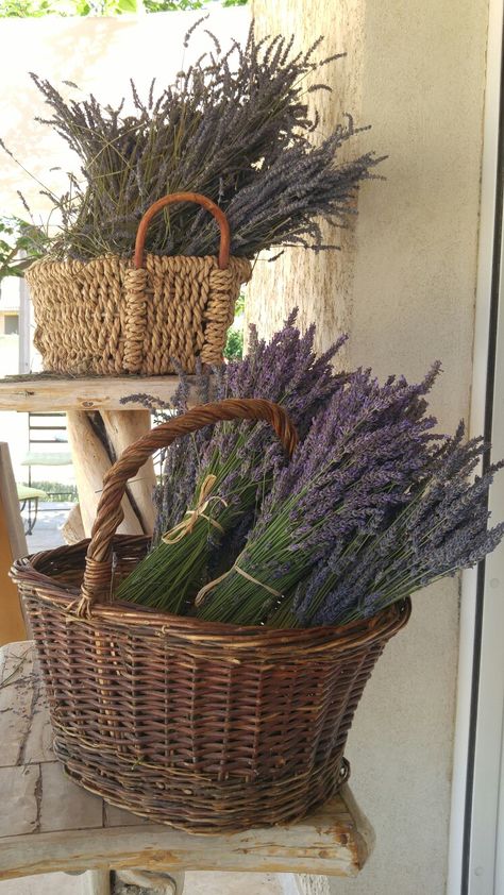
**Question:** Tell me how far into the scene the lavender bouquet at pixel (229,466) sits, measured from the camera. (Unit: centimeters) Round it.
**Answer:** about 147 cm

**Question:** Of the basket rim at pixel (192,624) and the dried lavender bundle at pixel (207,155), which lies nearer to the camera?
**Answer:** the basket rim

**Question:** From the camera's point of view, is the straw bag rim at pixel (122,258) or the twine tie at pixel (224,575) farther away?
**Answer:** the straw bag rim

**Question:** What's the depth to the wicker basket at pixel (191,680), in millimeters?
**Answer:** about 1326 mm

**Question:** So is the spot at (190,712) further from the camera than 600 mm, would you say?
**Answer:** yes

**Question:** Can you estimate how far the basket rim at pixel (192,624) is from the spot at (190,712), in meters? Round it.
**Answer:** about 0.11 m

